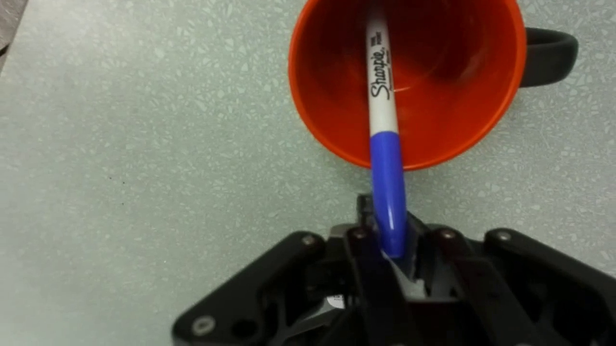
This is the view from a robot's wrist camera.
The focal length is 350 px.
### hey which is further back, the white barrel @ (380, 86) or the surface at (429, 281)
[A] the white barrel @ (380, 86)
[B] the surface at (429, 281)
[A] the white barrel @ (380, 86)

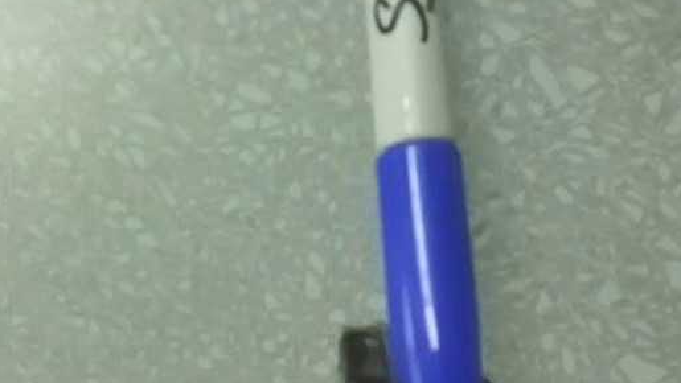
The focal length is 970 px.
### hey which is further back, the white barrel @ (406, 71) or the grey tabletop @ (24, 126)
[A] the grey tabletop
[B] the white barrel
[A] the grey tabletop

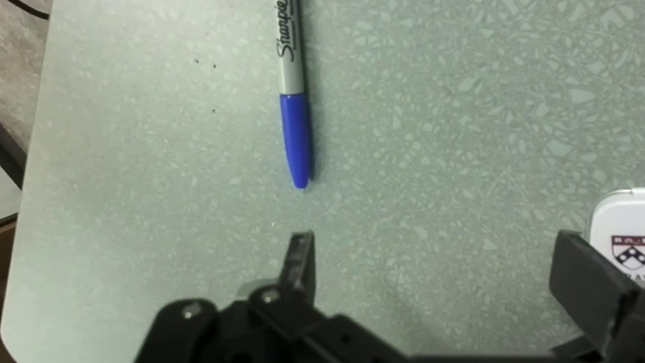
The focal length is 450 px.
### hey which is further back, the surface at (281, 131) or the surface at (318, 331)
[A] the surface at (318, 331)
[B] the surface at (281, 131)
[B] the surface at (281, 131)

